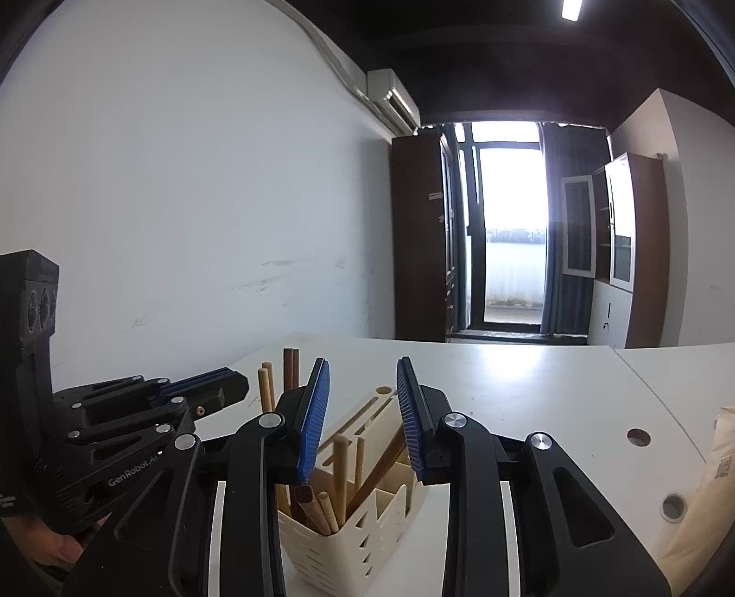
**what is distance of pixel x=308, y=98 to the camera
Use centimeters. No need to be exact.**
108 centimeters

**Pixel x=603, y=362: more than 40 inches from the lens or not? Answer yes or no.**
No

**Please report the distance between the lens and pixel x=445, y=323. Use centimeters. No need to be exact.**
218 centimeters

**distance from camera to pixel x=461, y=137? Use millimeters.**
2717 millimeters

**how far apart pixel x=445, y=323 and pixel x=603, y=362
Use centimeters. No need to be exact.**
160 centimeters

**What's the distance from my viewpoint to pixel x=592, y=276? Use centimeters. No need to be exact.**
206 centimeters

